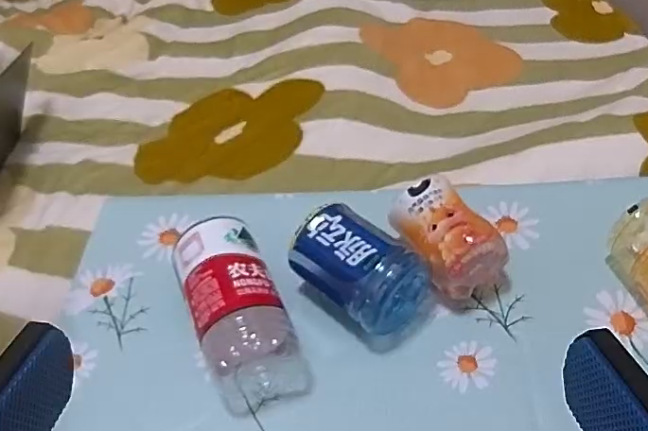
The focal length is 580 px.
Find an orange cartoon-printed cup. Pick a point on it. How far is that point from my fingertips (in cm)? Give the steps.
Where the fingertips would meet: at (321, 314), depth ≈ 13.1 cm
Orange cartoon-printed cup: at (464, 251), depth ≈ 39.3 cm
Forward = object depth − fingertip depth = 39.3 − 13.1 = 26.2 cm
Right of the fingertips ≈ 9.9 cm
Down from the fingertips ≈ 2.7 cm
Total distance = √(forward² + right² + down²) = √(26.2² + 9.9² + 2.7²) = 28.1 cm
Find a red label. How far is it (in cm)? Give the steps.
Pixel: (222, 285)
Edges: (188, 303), (268, 273)
Size in the image = √((268 − 188)² + (303 − 273)²) = 85 px
True size ≈ 5.8 cm
Depth = focal length × true size / size in the image = 580 × 5.8 / 85 = 39.6 cm
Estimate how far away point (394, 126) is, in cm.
86.8
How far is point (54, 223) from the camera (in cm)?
77.5
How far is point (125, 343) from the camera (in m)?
0.408
